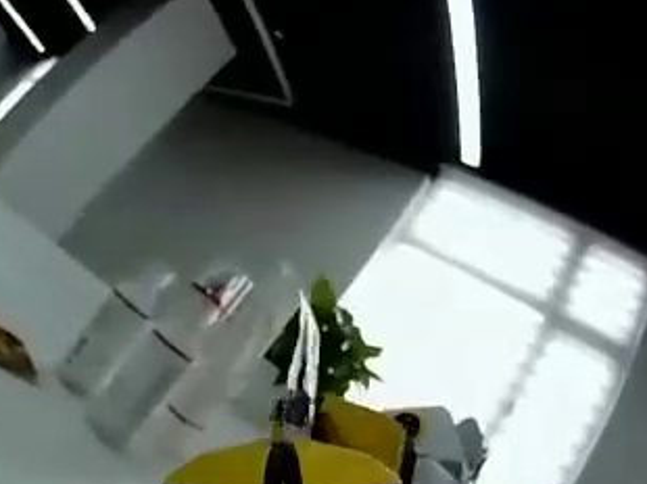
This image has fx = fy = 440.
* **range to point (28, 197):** 2.20 metres
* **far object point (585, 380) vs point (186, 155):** point (186, 155)
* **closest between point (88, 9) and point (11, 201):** point (11, 201)
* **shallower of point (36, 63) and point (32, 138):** point (32, 138)
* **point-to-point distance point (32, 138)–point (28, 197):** 0.36 metres
